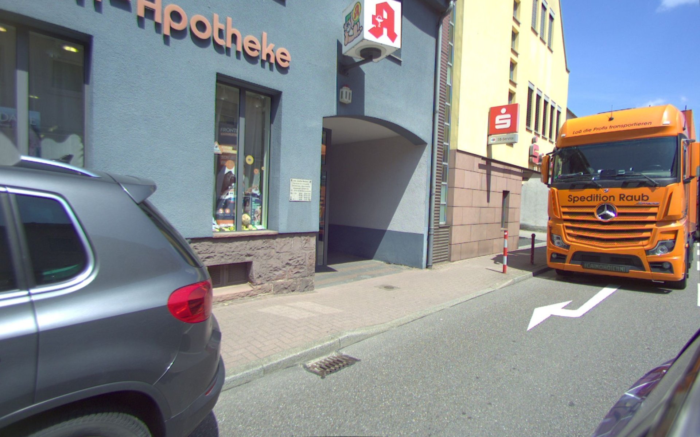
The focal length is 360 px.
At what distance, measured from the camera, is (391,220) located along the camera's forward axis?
9.41 meters

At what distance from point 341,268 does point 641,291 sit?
6.03 m

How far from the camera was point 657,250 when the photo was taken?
23.6ft

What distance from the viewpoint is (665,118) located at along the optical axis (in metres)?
7.34

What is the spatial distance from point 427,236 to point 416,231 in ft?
0.92

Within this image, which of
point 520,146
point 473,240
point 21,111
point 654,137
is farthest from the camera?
point 520,146

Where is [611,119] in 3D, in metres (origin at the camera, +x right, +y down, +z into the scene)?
(5.86, -2.01, 7.97)

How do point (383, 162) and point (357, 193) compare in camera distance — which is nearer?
point (383, 162)

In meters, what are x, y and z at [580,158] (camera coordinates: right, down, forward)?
(6.39, -1.46, 9.85)

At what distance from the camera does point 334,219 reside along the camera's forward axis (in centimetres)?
1094

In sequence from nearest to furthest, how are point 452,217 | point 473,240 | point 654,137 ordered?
point 654,137 → point 452,217 → point 473,240

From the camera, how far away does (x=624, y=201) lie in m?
7.54

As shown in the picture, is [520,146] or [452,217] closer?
[452,217]

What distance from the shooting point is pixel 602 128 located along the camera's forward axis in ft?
26.3

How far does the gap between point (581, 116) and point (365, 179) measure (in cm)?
536

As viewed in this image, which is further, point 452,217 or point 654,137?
point 452,217

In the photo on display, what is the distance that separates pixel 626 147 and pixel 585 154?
895 millimetres

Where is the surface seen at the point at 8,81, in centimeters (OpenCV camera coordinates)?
(-351, -134, 377)

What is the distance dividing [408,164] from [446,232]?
218 centimetres

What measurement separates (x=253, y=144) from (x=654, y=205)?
786 cm

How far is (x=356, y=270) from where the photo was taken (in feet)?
26.7

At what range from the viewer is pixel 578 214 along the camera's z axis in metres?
8.14

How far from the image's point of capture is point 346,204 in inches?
417
